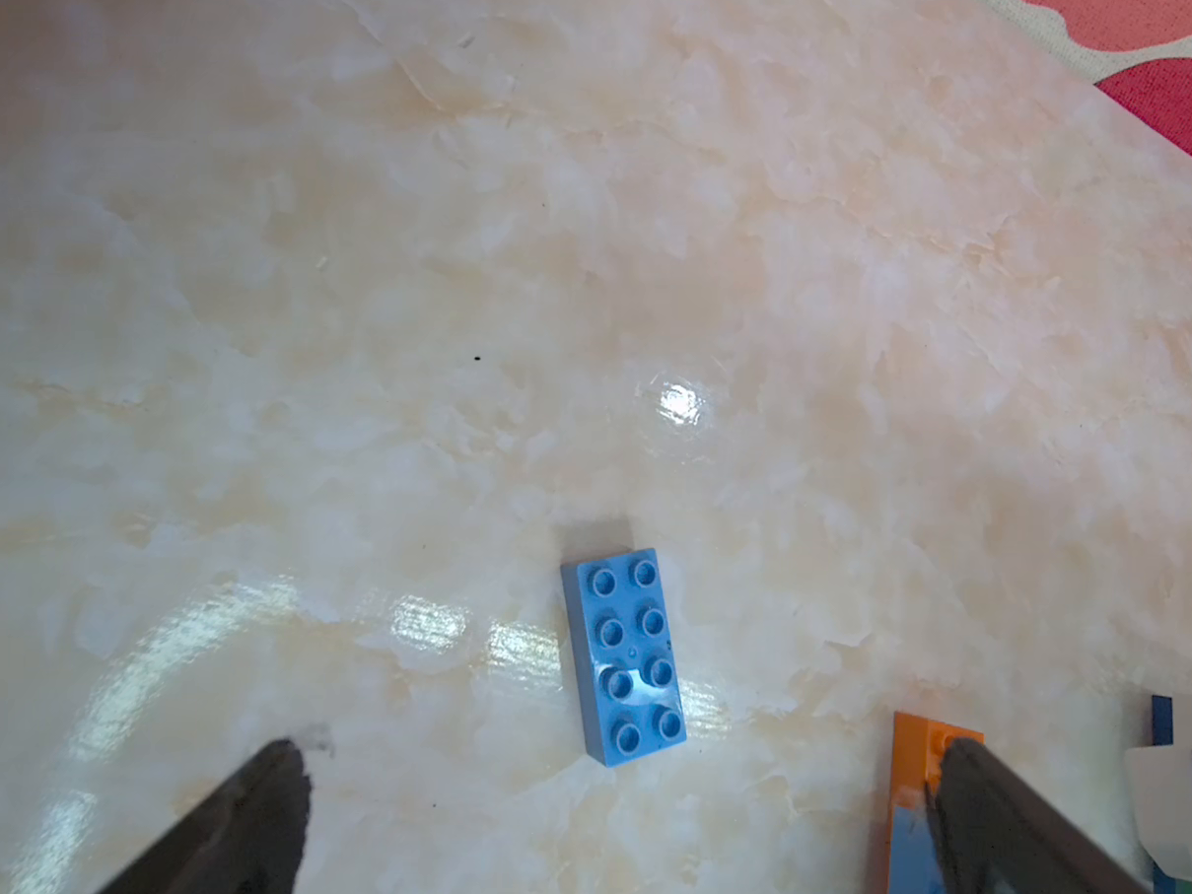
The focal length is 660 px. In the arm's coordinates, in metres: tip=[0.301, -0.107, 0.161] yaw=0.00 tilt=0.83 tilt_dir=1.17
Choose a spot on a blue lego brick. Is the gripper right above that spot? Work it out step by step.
Blue lego brick: at (622, 659)
Where the gripper would land: (456, 670)
Error right in the picture ≈ 0.053 m
Error up in the picture ≈ 0.003 m
Picture right, in the arm's axes = (cos(yaw), sin(yaw)) = (cos(0.00), sin(0.00)) = (1.000, 0.000)
Picture up, in the arm's axes = (-sin(yaw), cos(yaw)) = (0.000, 1.000)
Move = error right × picture right + error up × picture up = 0.053 × (1.000, 0.000) + 0.003 × (0.000, 1.000) = (0.053, 0.003) m
Target = tip + move = (0.301, -0.107) + (0.053, 0.003) = (0.354, -0.104) m
Length of the move = √(0.053² + 0.003²) = 0.053 m
Lined up (within 0.02 m)? 0.053 ≥ 0.02, so no
